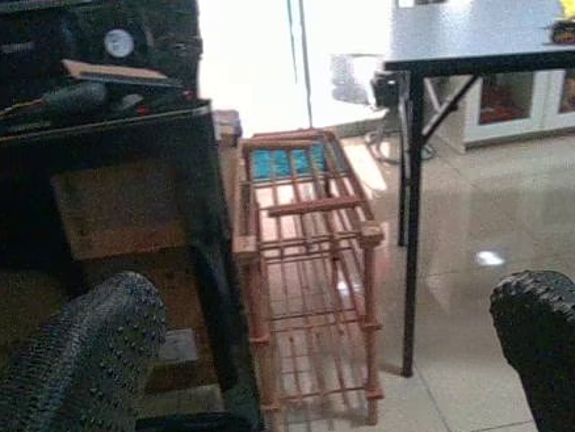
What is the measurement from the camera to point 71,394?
0.214ft

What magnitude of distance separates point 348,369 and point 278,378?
0.151 m

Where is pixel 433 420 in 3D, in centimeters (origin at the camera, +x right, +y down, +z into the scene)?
(28.0, 39.2, 99.8)

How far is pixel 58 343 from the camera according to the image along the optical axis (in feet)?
0.226

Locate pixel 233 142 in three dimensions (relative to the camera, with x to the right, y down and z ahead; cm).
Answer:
(-13.6, -18.2, 135.6)

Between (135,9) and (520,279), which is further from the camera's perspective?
(135,9)

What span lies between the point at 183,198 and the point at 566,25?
0.632 m

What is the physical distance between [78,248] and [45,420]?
89.3cm

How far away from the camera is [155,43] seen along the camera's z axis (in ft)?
3.732

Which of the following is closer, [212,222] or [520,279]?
[520,279]

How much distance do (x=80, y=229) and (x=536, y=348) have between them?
34.56 inches

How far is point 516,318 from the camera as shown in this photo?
0.092 metres

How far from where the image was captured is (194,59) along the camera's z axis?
3.485ft

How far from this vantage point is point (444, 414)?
1.008m

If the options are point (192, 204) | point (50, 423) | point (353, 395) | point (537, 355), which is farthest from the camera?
point (353, 395)

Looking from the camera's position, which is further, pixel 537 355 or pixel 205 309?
pixel 205 309

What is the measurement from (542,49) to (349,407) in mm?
721

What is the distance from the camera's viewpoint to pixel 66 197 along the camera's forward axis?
0.849 meters

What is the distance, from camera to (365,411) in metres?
1.034

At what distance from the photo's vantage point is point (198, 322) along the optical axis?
103.6 centimetres

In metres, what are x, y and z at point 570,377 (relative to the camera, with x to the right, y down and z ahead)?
(0.041, 0.024, 0.076)

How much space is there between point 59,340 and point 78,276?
3.001 ft

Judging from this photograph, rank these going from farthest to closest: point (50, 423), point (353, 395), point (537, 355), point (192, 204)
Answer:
point (353, 395) → point (192, 204) → point (537, 355) → point (50, 423)
